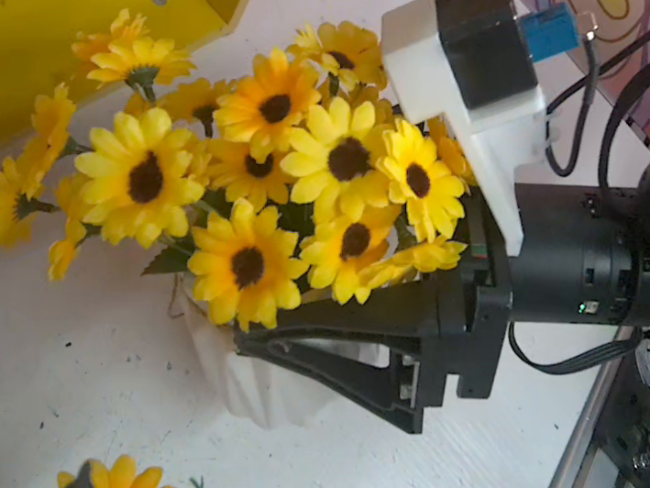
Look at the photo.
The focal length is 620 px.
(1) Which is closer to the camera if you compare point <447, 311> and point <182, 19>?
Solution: point <447, 311>
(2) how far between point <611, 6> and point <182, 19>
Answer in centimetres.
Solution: 48.5 centimeters
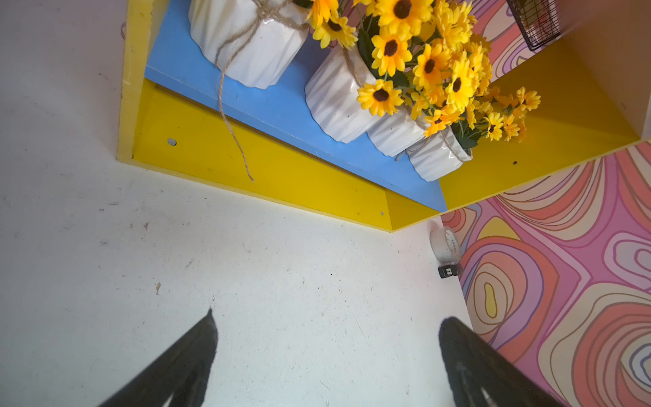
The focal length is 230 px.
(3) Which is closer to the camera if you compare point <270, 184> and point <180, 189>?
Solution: point <180, 189>
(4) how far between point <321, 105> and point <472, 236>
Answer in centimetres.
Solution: 76.0 centimeters
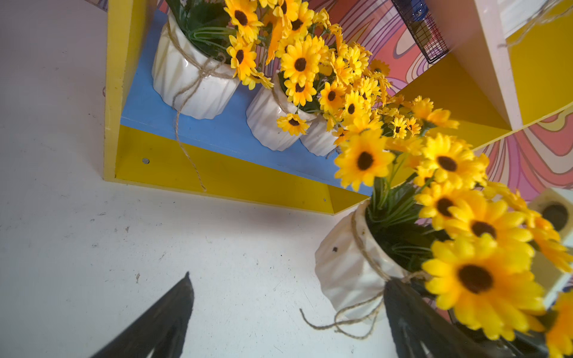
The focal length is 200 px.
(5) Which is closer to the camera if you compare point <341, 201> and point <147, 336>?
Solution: point <147, 336>
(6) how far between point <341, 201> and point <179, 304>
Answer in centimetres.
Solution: 51.8 centimeters
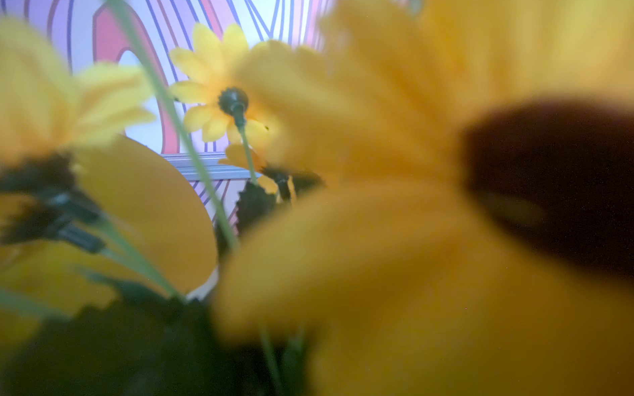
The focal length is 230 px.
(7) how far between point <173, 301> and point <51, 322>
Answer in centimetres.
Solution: 2.5 centimeters
